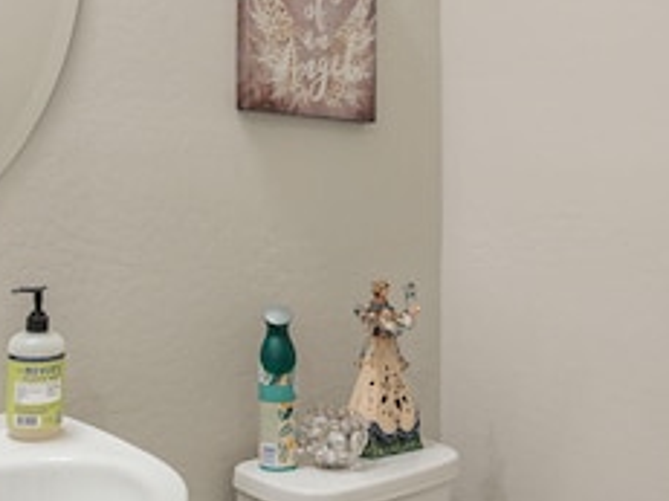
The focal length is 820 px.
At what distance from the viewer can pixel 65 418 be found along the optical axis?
1.04 meters

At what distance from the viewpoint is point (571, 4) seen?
1490 millimetres

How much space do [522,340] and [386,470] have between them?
1.49 ft

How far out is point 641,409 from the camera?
4.74ft

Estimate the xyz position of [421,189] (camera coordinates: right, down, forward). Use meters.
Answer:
(0.17, -0.12, 1.65)

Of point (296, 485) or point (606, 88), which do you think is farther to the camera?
point (606, 88)

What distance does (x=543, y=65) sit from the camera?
1.53 m

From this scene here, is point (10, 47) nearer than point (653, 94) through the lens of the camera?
Yes

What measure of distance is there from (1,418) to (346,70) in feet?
2.66

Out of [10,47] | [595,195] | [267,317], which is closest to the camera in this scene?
[10,47]

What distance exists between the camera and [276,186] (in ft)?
4.46

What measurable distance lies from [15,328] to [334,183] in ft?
2.04

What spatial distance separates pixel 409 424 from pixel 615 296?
44 cm

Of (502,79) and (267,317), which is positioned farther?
(502,79)

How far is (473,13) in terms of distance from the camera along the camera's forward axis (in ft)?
5.32

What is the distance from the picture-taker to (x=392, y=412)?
4.30ft

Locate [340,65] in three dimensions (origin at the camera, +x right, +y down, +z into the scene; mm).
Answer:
(7, -328, 1429)

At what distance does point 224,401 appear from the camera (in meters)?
1.29

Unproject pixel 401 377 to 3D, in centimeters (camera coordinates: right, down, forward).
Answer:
(10, 20, 133)

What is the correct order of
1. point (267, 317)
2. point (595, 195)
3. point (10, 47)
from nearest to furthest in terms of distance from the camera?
point (10, 47)
point (267, 317)
point (595, 195)

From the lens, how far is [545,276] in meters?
1.54

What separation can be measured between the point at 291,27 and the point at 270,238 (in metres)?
0.35

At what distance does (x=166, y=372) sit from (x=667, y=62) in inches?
37.8
